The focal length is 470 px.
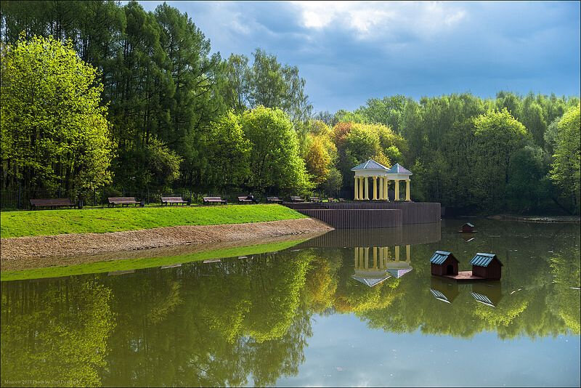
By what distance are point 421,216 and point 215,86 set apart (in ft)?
85.7

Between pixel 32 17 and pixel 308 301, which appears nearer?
pixel 308 301

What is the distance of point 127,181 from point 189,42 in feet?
49.6

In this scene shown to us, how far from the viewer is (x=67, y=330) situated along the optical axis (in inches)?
420

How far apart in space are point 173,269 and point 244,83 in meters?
43.3

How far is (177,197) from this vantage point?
36.7m

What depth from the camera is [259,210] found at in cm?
3875

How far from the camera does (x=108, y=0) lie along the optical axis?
40.8 metres

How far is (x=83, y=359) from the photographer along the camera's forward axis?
8852mm

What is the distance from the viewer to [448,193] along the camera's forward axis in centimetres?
7231

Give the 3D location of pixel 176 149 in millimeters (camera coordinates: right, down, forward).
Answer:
(-11055, -4317, 45000)

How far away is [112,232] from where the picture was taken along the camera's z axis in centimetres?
2578

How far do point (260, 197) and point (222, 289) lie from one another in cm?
3525

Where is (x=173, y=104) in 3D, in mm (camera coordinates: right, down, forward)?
(-11007, -8401, 43969)

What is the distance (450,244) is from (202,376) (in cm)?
2435

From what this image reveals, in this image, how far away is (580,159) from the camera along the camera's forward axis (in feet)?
192

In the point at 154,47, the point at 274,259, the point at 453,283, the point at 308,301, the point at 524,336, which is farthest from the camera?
the point at 154,47

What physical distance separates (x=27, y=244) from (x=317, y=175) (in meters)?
42.6

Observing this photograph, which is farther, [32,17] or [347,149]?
[347,149]

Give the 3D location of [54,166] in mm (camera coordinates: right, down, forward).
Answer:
(-17230, -2038, 33938)

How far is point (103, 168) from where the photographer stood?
34.2 metres

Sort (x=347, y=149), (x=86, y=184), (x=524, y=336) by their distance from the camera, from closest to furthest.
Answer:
(x=524, y=336), (x=86, y=184), (x=347, y=149)

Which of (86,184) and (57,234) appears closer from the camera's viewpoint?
(57,234)
